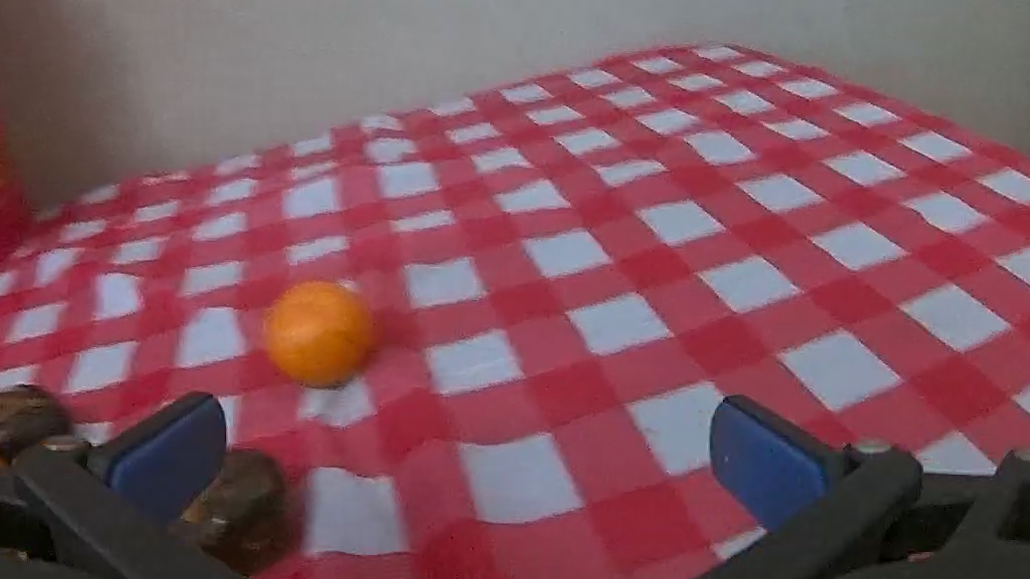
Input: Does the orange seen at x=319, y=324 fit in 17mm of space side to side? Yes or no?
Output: no
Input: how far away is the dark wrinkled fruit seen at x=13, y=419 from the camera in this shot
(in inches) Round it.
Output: 9in
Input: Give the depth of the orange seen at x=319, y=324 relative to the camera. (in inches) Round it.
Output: 10in
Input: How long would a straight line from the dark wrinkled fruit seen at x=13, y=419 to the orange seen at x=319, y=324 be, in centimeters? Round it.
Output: 12cm
